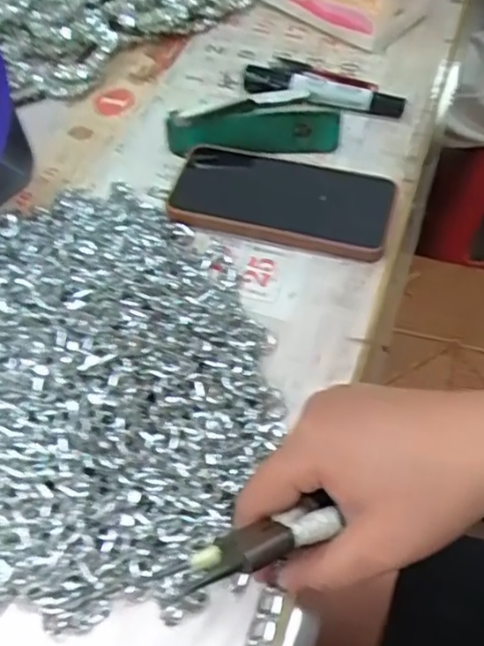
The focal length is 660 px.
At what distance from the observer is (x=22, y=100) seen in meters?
0.567

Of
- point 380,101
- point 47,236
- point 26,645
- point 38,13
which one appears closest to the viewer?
point 26,645

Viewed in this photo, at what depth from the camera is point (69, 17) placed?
60.0 cm

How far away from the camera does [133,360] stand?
339 mm

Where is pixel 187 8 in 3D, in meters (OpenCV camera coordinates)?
(-0.053, -0.302, 0.634)

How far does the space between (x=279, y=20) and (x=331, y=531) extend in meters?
0.518

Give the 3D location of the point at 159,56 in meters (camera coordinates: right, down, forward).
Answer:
(-0.077, -0.248, 0.611)

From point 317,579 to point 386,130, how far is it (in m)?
0.372

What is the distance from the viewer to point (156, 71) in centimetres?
59.3

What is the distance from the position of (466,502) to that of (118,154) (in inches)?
14.91

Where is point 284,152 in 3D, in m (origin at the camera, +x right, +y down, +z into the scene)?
(0.033, -0.134, 0.518)

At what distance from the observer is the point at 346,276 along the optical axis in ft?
1.446

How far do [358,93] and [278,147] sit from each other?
87 millimetres

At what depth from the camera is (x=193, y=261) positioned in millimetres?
440

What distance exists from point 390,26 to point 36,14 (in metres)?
0.323

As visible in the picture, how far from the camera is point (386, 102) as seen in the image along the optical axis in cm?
53.9

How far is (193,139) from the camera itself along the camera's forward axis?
20.06 inches

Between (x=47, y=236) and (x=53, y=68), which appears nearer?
(x=47, y=236)

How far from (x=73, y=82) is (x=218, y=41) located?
14.3 cm

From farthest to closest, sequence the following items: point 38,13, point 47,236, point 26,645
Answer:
1. point 38,13
2. point 47,236
3. point 26,645

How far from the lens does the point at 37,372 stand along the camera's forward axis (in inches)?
12.95

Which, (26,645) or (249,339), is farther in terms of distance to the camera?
(249,339)

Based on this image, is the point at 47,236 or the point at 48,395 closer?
the point at 48,395
